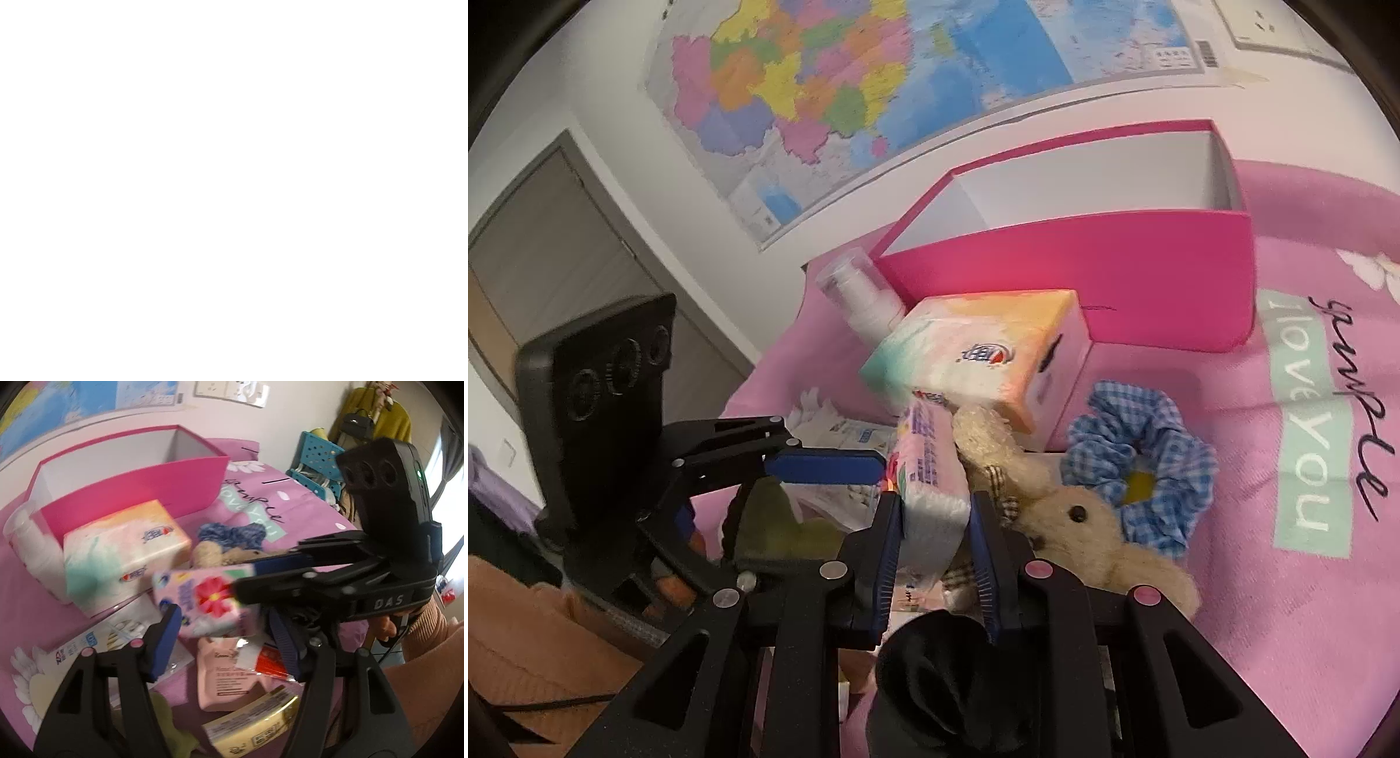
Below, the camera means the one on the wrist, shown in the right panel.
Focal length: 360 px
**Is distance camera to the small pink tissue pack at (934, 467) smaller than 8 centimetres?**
no

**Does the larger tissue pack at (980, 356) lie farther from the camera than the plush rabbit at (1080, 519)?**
yes

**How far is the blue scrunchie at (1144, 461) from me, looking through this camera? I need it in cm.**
The blue scrunchie at (1144, 461) sits about 13.6 centimetres away.

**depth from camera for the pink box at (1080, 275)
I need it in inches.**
Its depth is about 7.1 inches.

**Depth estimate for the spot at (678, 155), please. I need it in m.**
It's about 0.546 metres away.

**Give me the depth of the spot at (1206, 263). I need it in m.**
Around 0.124 metres.

